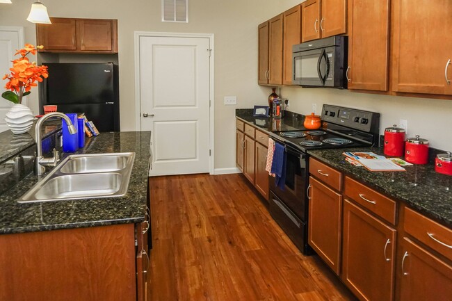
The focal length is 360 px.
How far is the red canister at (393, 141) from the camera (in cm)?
241.8
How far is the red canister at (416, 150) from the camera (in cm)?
220.9
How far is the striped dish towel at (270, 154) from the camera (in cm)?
335.7
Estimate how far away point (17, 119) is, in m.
2.230
